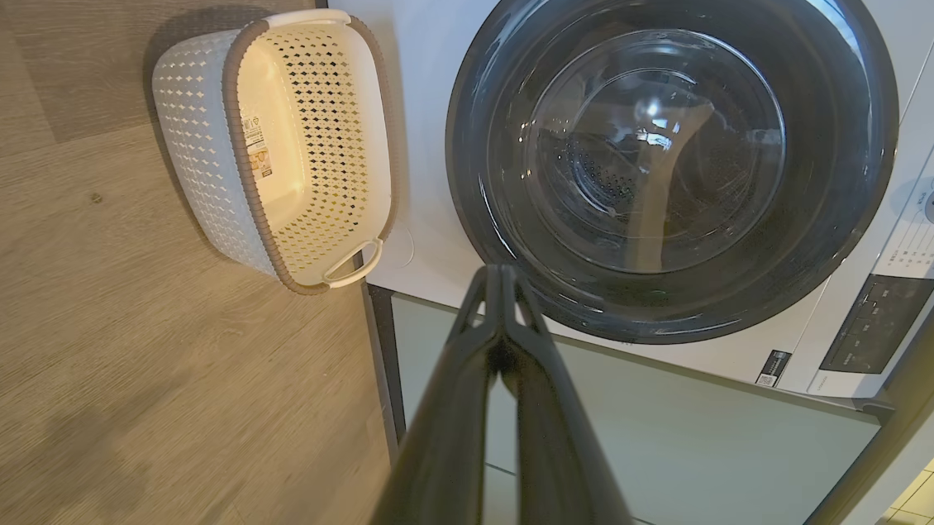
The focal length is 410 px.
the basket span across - 250 mm
